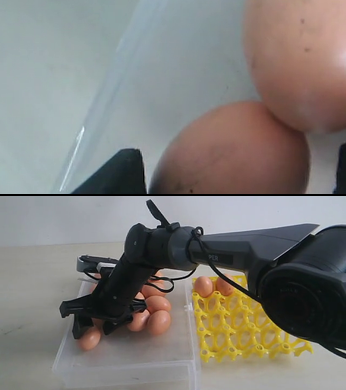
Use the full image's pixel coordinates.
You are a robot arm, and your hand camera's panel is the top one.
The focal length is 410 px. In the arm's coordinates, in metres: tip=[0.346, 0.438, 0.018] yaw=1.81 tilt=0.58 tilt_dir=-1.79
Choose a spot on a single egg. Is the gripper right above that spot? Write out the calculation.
Single egg: at (227, 186)
Spot straight below the gripper: (240, 176)
Error right in the image ≈ 0.005 m, after correcting for the viewing angle (in raw pixels, the point is left of the landing spot)
Error up in the image ≈ 0.005 m, after correcting for the viewing angle (in raw pixels, the point is below the landing spot)
Image right, in the arm's axes = (cos(yaw), sin(yaw)) = (cos(1.81), sin(1.81)) = (-0.237, 0.972)
Image up, in the arm's axes = (-sin(yaw), cos(yaw)) = (-0.972, -0.237)
Move = error right × image right + error up × image up = 0.005 × (-0.237, 0.972) + 0.005 × (-0.972, -0.237) = (-0.006, 0.004) m
Goal = tip + move = (0.346, 0.438) + (-0.006, 0.004) = (0.340, 0.442) m
Length of the move = √((-0.006)² + 0.004²) = 0.007 m
Lined up (within 0.02 m)? 0.007 < 0.02, so yes
